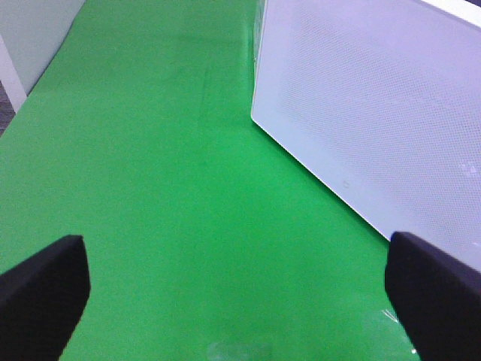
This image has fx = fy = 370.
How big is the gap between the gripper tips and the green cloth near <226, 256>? About 0.293 m.
